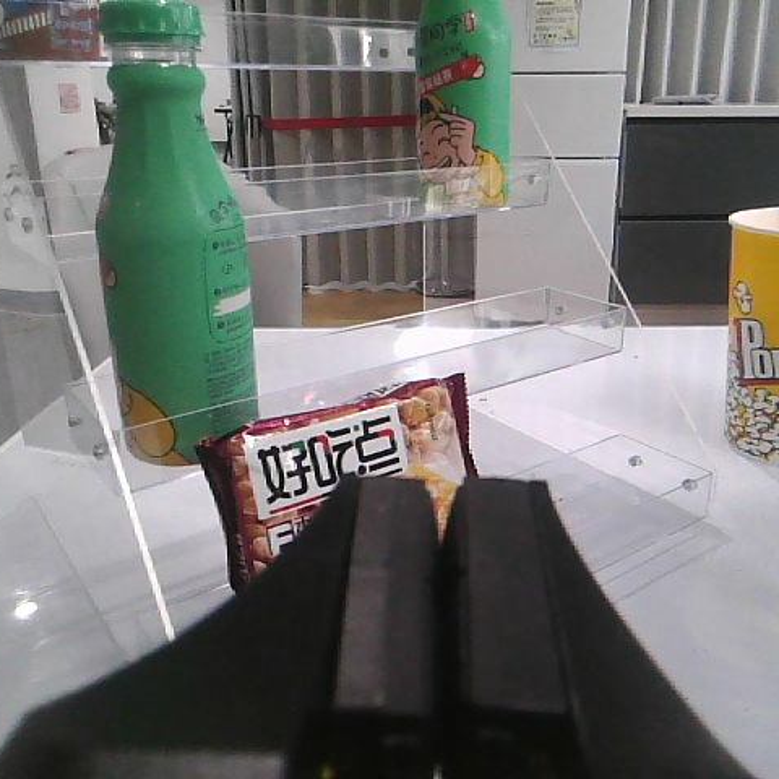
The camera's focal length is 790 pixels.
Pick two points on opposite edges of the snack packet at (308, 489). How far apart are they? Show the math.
True size ≈ 13.0 cm
Edge pixels: (219, 512), (467, 449)
Size in the image = sqrt((467 - 219)^2 + (512 - 449)^2) = 256 px
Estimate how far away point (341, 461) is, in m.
0.369
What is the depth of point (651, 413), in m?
0.698
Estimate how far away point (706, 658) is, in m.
0.399
